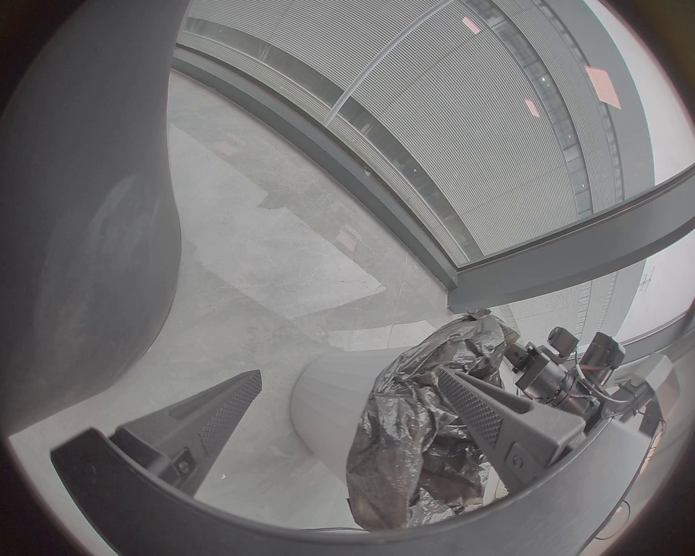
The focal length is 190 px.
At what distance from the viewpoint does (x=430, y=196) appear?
0.49 m

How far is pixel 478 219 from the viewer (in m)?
0.49

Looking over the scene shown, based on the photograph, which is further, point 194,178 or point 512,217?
point 512,217

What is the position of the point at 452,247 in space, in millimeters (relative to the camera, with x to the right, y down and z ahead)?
(366, -114, 598)

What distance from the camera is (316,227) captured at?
0.38 metres

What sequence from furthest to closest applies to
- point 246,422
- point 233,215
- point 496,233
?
point 496,233
point 233,215
point 246,422

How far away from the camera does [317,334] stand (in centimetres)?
32.7

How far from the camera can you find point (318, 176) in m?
0.42

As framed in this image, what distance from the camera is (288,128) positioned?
365 millimetres

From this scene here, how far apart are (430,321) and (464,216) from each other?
0.34 m

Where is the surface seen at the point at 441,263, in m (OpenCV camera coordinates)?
(0.319, -0.055, 0.595)

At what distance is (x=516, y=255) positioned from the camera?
45.8 centimetres

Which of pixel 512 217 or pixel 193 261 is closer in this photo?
pixel 193 261

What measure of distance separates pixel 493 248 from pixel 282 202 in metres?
0.66

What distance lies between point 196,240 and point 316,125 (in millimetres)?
410

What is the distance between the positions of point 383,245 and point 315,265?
0.22 m

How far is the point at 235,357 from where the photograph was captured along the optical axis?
237 mm

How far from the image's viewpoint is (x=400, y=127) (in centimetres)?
37.3

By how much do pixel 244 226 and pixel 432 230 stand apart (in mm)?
541

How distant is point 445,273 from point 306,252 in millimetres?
483

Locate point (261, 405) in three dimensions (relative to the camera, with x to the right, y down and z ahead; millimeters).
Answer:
(-132, 192, 237)

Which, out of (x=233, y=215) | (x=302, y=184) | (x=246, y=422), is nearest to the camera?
(x=246, y=422)
